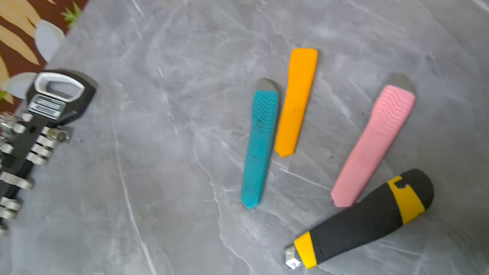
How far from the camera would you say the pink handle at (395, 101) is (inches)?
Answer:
11.0 inches
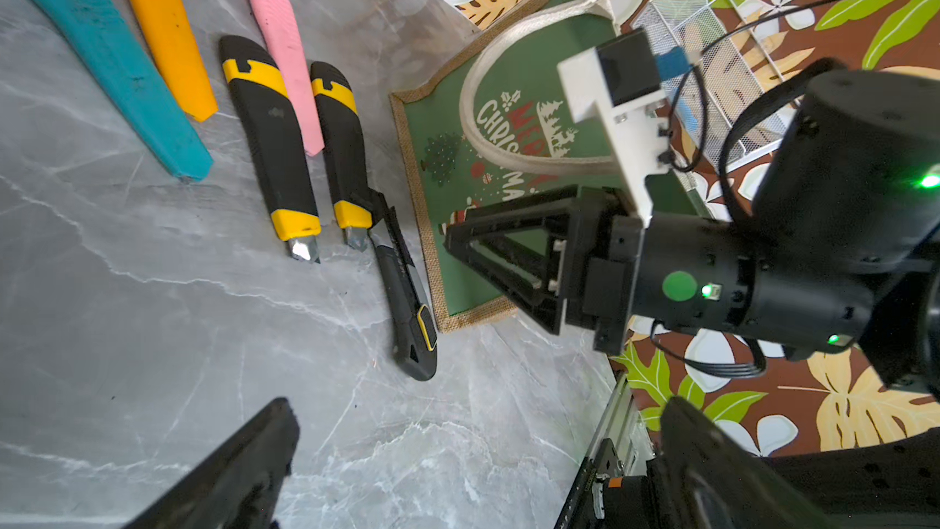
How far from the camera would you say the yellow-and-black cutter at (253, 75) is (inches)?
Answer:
10.2 inches
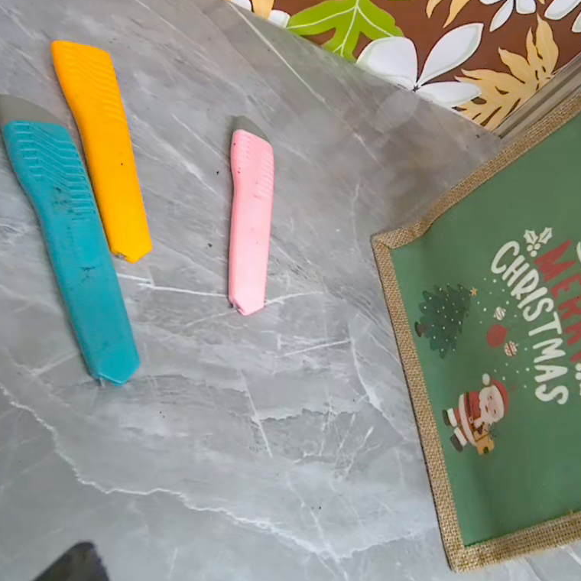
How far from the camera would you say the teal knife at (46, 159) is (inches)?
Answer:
10.7 inches
